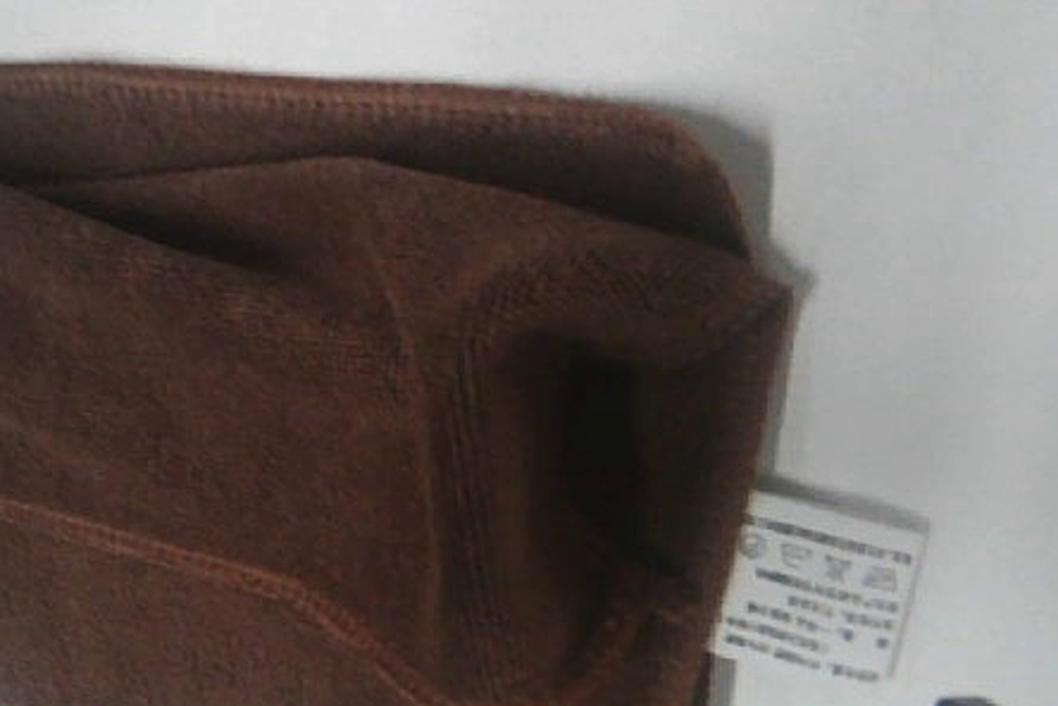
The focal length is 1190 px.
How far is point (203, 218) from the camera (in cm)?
19.7
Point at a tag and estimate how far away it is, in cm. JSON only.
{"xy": [818, 580], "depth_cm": 17.6}
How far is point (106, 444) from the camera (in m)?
0.217
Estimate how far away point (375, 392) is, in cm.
18.9
